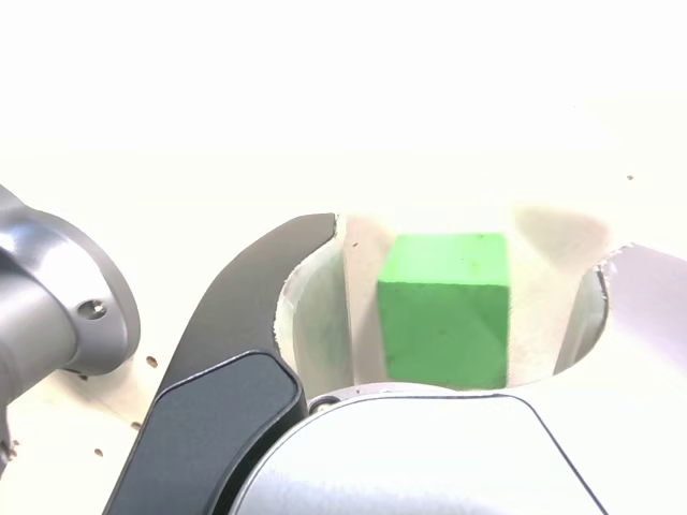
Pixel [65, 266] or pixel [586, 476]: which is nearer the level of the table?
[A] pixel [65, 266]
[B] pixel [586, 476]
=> [A]
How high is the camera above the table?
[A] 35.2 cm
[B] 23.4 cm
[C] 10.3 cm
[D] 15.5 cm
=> [D]
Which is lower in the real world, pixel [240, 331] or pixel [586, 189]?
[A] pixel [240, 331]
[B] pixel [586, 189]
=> [B]
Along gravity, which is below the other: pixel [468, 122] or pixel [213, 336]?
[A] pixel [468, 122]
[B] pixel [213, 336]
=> [A]
